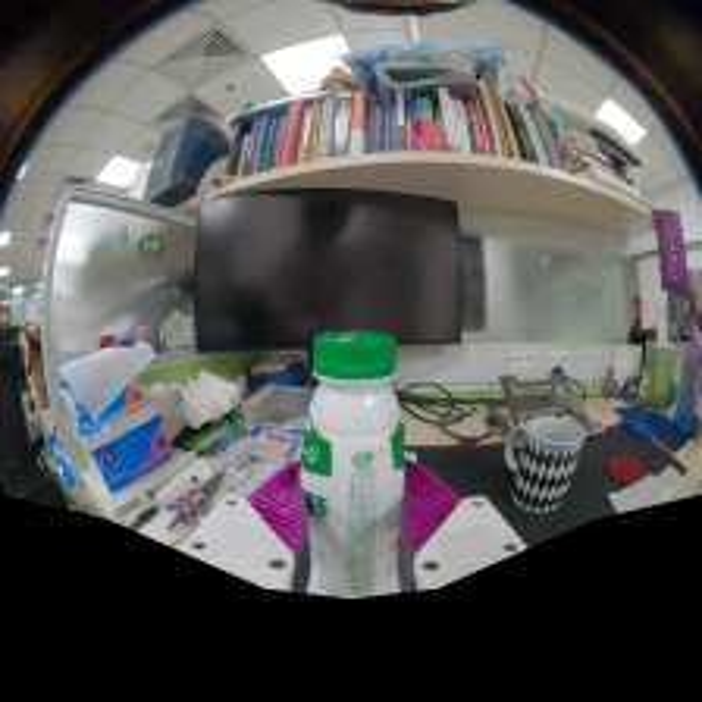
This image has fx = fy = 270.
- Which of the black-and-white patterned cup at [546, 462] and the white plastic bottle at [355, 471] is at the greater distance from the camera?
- The black-and-white patterned cup.
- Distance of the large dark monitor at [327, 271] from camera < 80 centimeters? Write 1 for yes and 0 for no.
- 1
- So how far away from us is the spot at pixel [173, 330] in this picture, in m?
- 0.444 meters.
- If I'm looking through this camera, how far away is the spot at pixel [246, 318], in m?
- 0.510 meters.
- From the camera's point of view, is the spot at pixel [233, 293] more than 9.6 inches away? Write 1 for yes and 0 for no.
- 1
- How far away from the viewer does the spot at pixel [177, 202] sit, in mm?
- 477 millimeters.
